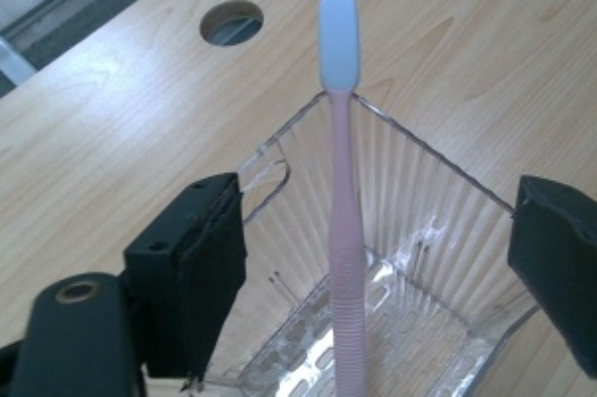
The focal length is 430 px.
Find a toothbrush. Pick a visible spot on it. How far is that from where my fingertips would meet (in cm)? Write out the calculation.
Where the fingertips would meet: at (389, 218), depth ≈ 11.2 cm
Toothbrush: at (338, 6), depth ≈ 12.7 cm
Ahead = object depth − fingertip depth = 12.7 − 11.2 = 1.5 cm
Right of the fingertips ≈ -1.4 cm
Down from the fingertips ≈ -6.2 cm
Total distance = √(ahead² + right² + down²) = √(1.5² + (-1.4)² + (-6.2)²) = 6.5 cm
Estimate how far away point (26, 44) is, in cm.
122.3
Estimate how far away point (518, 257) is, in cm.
10.3
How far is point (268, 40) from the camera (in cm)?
31.3
